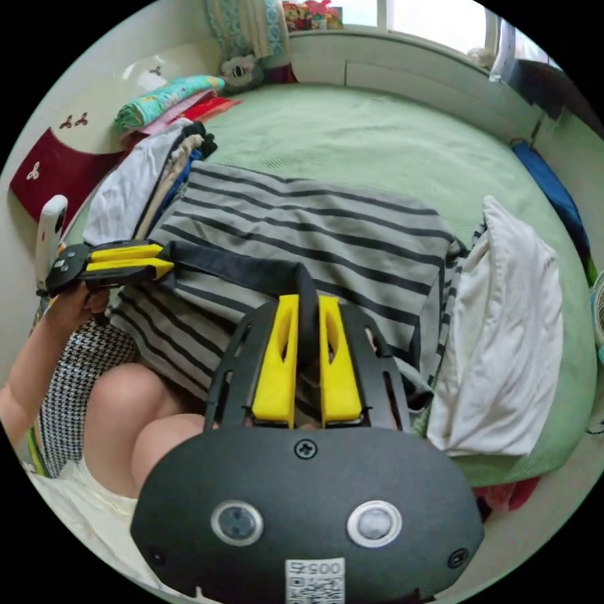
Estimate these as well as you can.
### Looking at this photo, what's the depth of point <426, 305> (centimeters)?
Maybe 17.1 cm.

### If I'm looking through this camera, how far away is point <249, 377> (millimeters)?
Roughly 71 mm.

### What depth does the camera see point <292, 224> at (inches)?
Roughly 9.7 in from the viewpoint.

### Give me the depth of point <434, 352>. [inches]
6.4 in, roughly.

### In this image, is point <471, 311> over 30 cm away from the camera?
no

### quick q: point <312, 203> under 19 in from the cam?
yes

